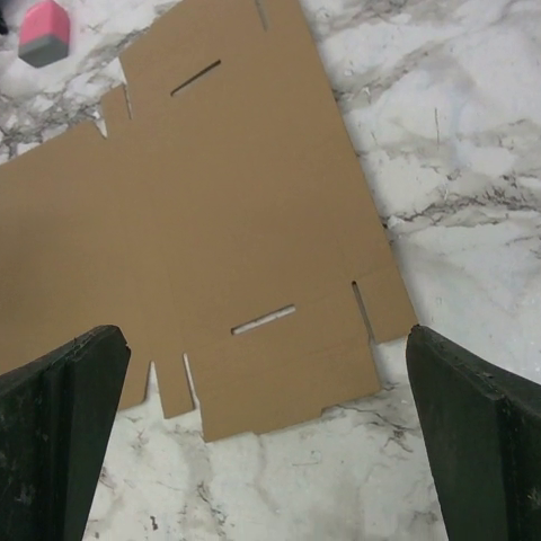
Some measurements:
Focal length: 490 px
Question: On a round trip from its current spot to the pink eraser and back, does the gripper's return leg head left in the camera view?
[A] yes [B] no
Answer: [B] no

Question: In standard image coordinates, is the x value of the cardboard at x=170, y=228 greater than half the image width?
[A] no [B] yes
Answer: [A] no

